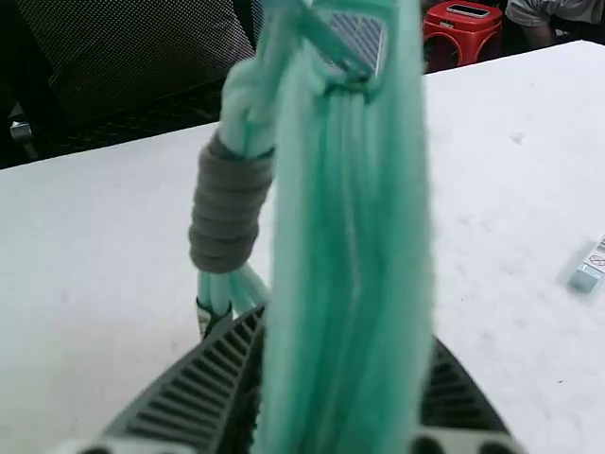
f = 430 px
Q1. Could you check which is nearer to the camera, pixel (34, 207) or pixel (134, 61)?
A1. pixel (34, 207)

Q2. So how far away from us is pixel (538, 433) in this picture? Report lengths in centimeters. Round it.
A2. 20 cm

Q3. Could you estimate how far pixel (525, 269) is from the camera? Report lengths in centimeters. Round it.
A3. 27 cm

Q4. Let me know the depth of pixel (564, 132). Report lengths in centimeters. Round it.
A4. 37 cm

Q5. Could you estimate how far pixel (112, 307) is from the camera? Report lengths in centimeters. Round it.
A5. 26 cm

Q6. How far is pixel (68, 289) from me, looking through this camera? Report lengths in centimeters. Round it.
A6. 28 cm

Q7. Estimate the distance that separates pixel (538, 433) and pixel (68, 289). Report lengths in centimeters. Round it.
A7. 28 cm

